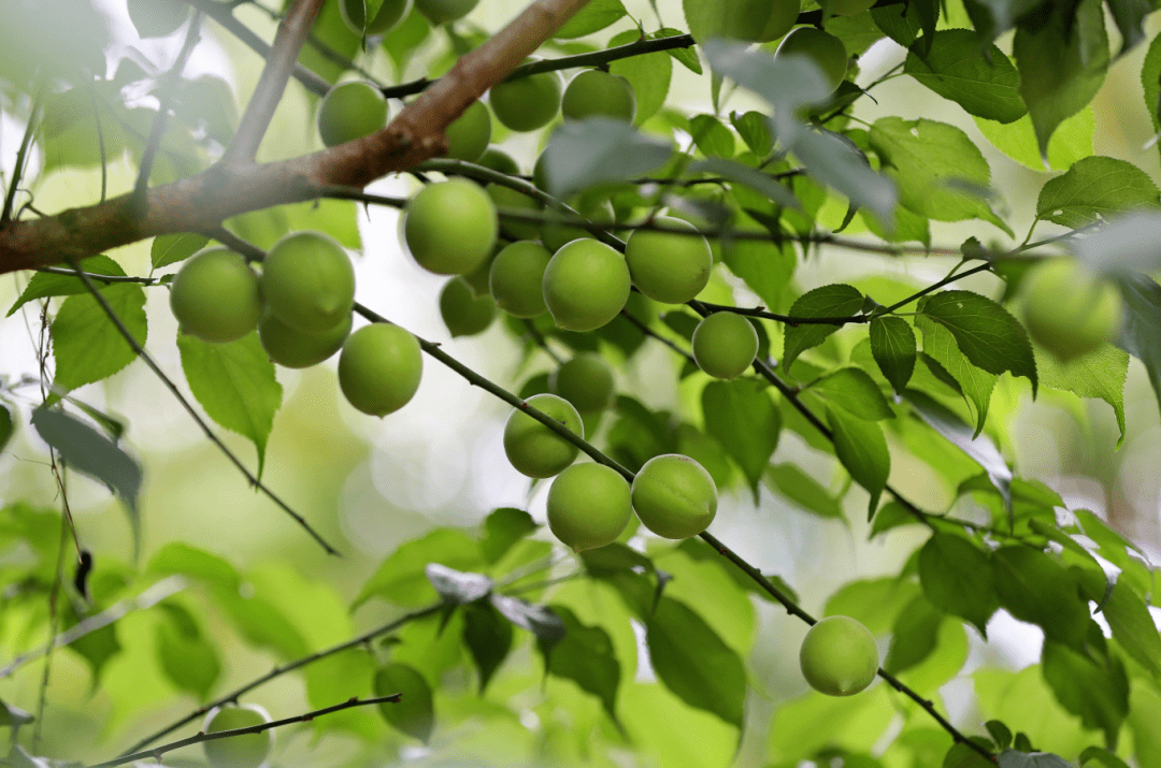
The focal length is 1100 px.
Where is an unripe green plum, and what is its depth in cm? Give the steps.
Location: (309, 281)
Endpoints: (291, 233), (325, 332)
Size in pixels = √((325 − 291)² + (332 − 233)²) = 105 px
True size ≈ 3.1 cm
Depth = focal length × true size / size in pixels = 1100 × 3.1 / 105 = 32.5 cm
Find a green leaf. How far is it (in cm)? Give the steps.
Location: (92, 459)
Endpoints: (40, 407), (140, 515)
Size in pixels = √((140 − 40)² + (515 − 407)²) = 147 px
True size ≈ 4.4 cm
Depth = focal length × true size / size in pixels = 1100 × 4.4 / 147 = 32.9 cm
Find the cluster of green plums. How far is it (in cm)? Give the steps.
Location: (300, 316)
Endpoints: (186, 262), (420, 374)
Size in pixels = √((420 − 186)² + (374 − 262)²) = 259 px
True size ≈ 8.1 cm
Depth = focal length × true size / size in pixels = 1100 × 8.1 / 259 = 34.4 cm
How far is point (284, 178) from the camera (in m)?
0.323
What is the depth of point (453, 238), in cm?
32.2
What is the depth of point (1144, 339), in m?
0.319
